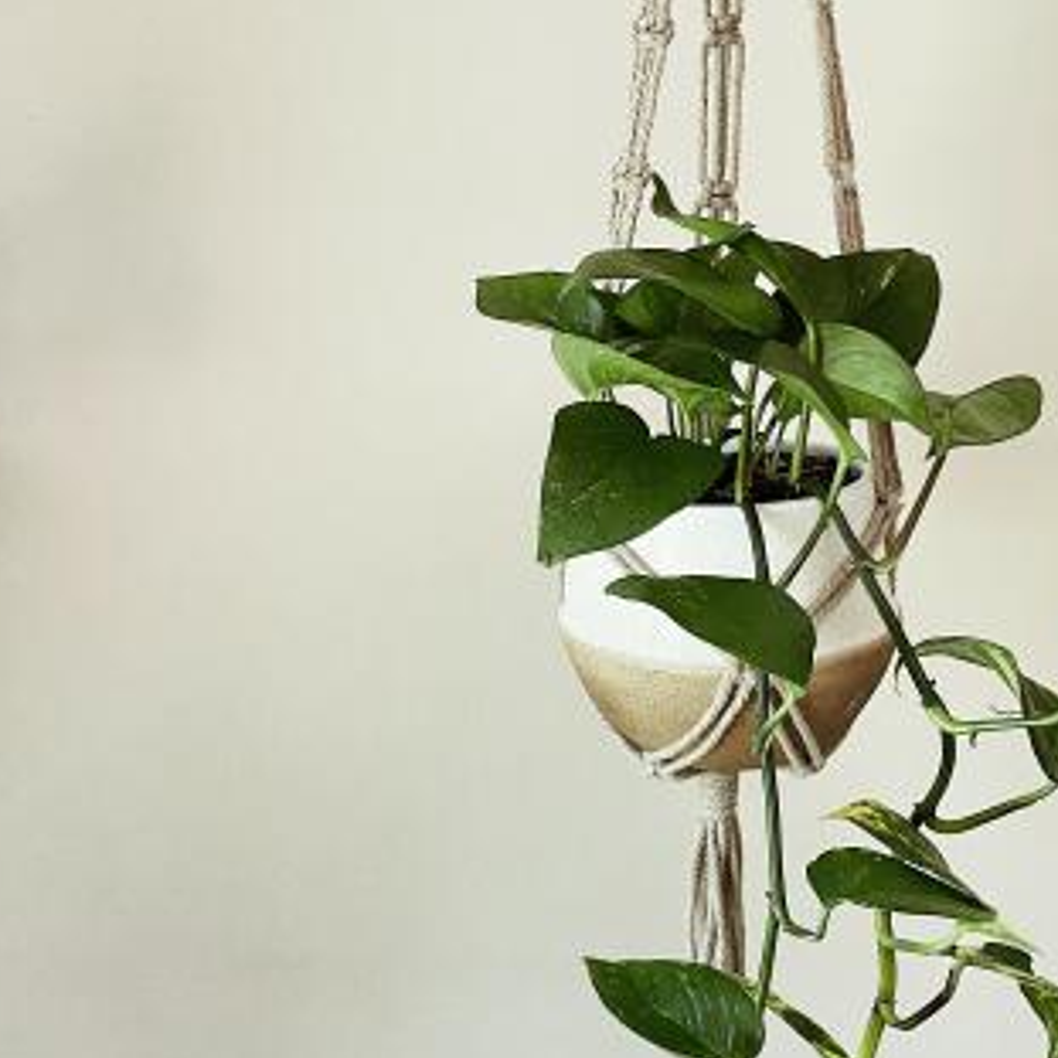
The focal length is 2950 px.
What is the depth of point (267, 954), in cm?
188.1
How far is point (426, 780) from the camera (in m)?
1.869
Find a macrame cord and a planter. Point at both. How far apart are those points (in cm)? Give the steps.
Macrame cord: at (719, 137), depth ≈ 149.5 cm
Planter: at (695, 671), depth ≈ 136.7 cm
Offset across the image ≈ 26.0 cm
Depth offset = 149.5 - 136.7 = 12.8 cm
Straight-line distance = √(offset across the image² + depth offset²) = √(26.0² + 12.8²) = 29.0 cm
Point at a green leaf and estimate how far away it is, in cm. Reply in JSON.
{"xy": [685, 284], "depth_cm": 128.2}
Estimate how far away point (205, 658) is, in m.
1.846
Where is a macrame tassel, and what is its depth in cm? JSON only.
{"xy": [733, 957], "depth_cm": 149.5}
